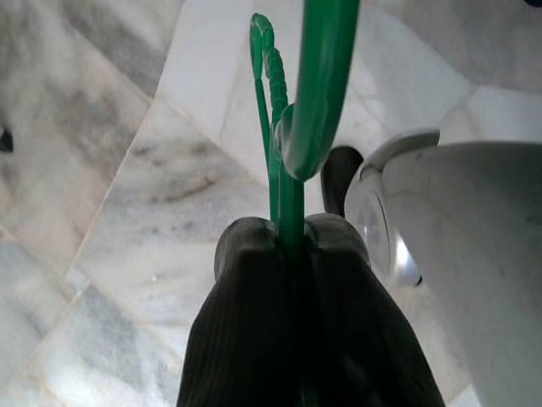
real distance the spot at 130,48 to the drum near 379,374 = No drum in view.
